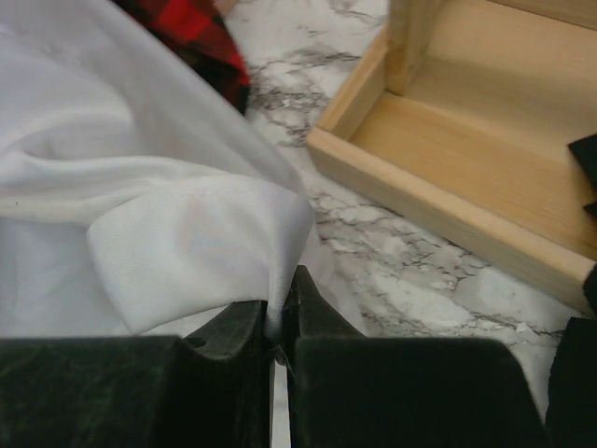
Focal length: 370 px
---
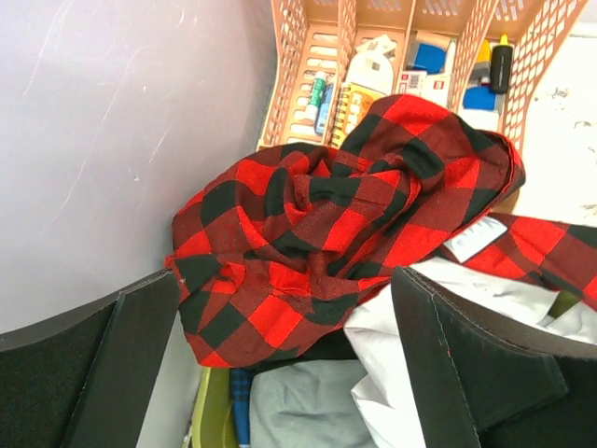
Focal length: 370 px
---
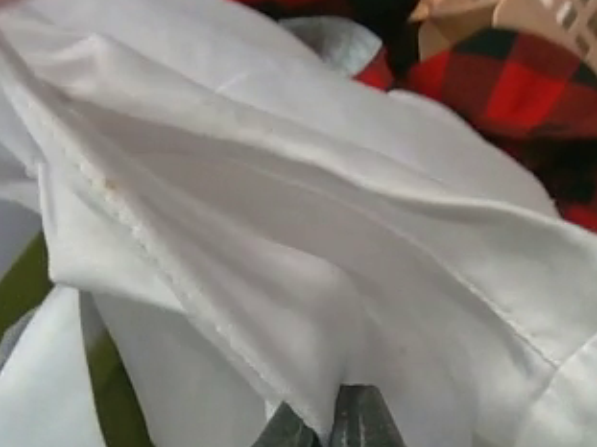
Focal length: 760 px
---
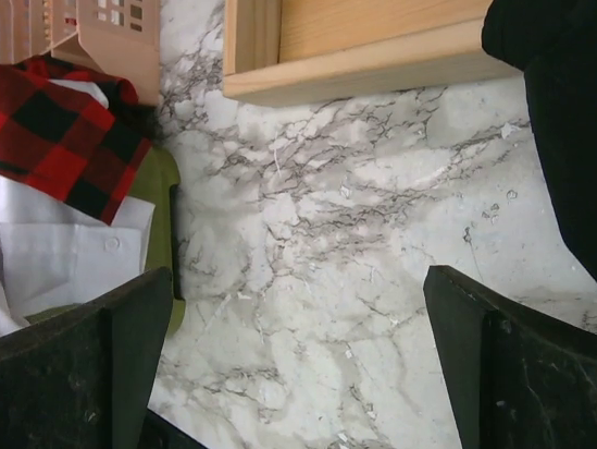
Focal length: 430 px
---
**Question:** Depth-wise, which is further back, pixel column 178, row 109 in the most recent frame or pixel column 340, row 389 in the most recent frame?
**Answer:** Pixel column 178, row 109 in the most recent frame lies farther out.

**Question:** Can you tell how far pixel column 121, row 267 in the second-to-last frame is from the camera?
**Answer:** 0.15 metres, roughly.

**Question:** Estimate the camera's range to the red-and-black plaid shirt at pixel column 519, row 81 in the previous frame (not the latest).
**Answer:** About 0.42 metres.

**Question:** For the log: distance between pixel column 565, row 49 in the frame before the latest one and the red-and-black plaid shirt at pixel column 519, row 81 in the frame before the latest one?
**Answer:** Somewhere around 0.03 metres.

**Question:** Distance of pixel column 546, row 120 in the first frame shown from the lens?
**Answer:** 0.30 metres from the camera.

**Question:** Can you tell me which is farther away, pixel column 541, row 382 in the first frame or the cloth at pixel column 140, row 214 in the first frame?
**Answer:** Probably pixel column 541, row 382 in the first frame.

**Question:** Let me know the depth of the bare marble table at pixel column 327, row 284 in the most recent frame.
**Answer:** The bare marble table at pixel column 327, row 284 in the most recent frame sits about 0.34 metres away.

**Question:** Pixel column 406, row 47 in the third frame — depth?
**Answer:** It's about 0.50 metres away.

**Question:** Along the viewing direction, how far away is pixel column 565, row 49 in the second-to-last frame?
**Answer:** That's 0.42 metres.

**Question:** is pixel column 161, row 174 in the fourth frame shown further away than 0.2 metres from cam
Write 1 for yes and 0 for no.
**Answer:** 1

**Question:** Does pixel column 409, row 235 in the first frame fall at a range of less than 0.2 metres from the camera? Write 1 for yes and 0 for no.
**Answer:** 0

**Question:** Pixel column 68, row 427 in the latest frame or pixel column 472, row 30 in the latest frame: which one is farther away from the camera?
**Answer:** Probably pixel column 472, row 30 in the latest frame.

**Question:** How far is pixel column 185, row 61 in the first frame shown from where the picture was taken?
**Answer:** I'd say 0.34 metres.

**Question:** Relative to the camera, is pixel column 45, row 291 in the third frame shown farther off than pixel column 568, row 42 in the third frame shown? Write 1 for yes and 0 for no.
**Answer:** 1

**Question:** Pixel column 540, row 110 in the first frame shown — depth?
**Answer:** Approximately 0.30 metres.

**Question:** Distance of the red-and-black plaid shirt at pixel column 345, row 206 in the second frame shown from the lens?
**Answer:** It's about 0.28 metres away.

